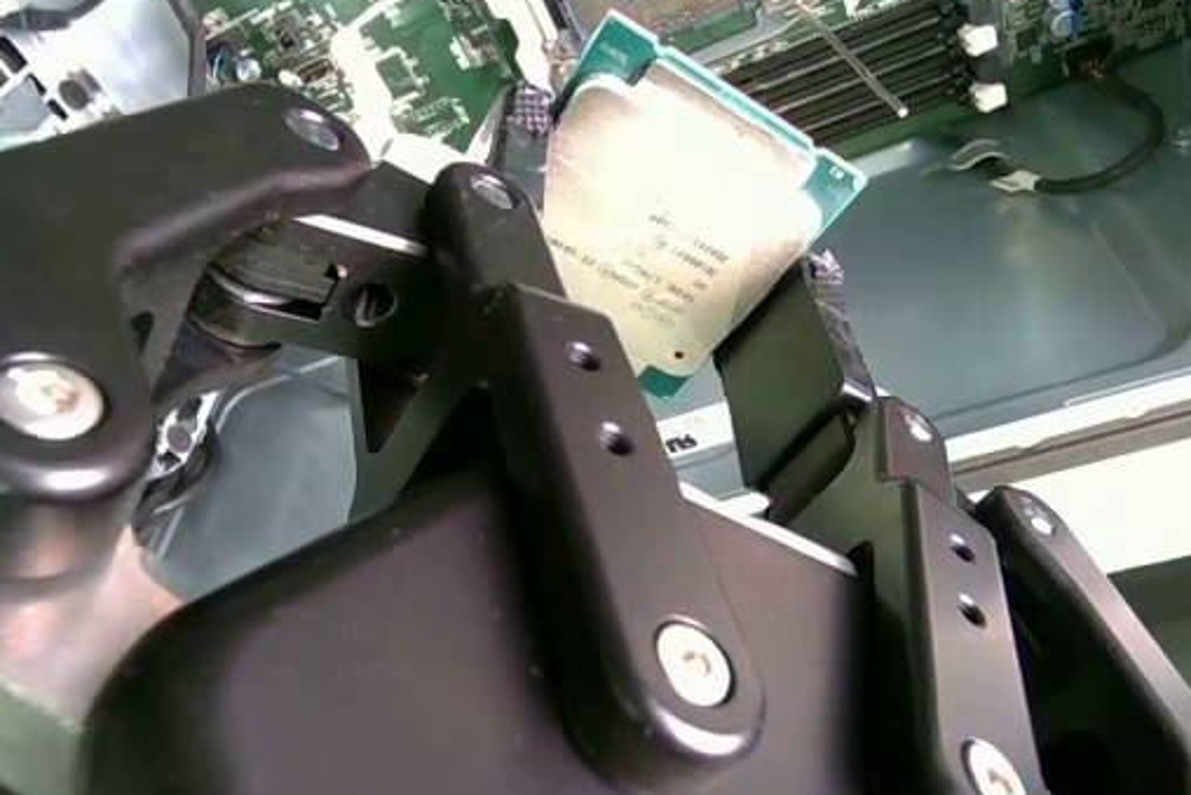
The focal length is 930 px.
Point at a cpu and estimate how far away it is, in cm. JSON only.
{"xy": [671, 205], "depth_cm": 15.1}
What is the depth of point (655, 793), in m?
0.067
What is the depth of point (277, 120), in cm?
10.5
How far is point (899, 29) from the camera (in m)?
0.293
